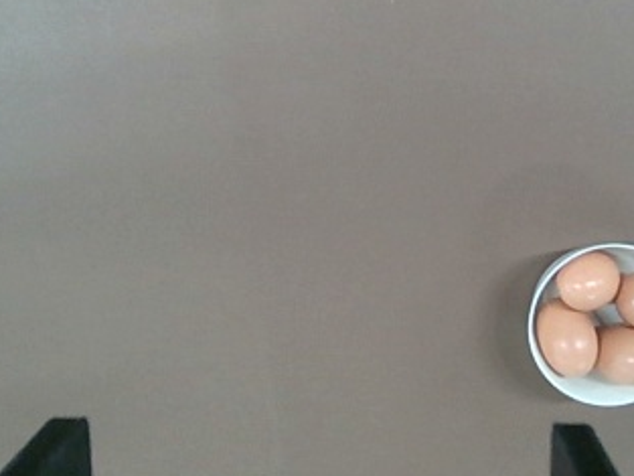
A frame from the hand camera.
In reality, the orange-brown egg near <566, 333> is 4.0 cm wide.
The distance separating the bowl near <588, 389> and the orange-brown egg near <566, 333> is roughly 4.6 cm.
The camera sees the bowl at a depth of 55.6 cm.
